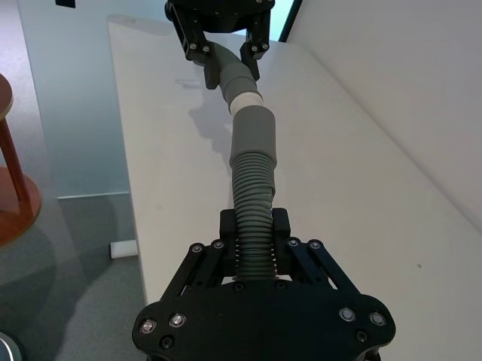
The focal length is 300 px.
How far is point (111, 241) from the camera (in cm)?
125.4
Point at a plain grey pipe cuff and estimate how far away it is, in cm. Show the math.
Location: (253, 123)
Edges: (233, 134), (275, 136)
Apparent span = √((275 − 233)² + (136 − 134)²) = 42 px
Real span ≈ 2.8 cm
Depth = focal length × real span / apparent span = 300 × 2.8 / 42 = 20.0 cm
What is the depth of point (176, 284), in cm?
13.6
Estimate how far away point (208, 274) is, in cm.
14.0
